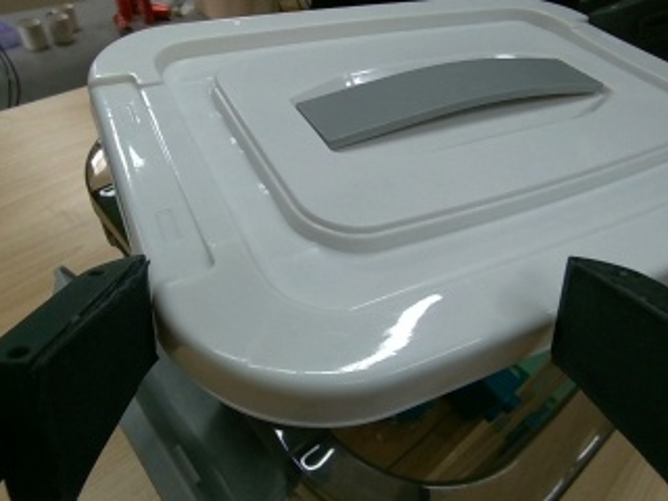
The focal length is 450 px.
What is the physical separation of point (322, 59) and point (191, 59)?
58 mm

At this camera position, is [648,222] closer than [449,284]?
No

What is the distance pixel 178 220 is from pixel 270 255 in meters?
0.02

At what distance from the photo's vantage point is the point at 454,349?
8.7 centimetres

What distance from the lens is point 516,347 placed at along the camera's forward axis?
9.4 centimetres

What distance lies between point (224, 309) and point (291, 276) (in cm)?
1.8

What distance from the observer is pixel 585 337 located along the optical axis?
86 millimetres

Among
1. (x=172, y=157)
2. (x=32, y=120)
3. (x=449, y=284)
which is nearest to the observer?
(x=449, y=284)

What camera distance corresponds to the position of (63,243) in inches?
10.88

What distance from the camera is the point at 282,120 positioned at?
0.539 ft

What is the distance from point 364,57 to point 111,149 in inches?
5.10

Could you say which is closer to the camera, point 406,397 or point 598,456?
point 406,397

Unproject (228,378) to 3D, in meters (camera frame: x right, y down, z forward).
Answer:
(-0.019, 0.023, 0.079)

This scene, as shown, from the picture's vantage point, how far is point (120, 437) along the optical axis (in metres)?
0.20

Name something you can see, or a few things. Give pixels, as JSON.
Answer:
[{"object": "flat grey handle", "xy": [445, 97]}]

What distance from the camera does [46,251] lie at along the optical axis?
27.1 centimetres

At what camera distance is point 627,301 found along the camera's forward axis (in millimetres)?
77

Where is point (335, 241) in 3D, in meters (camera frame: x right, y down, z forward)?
(0.000, -0.002, 0.111)
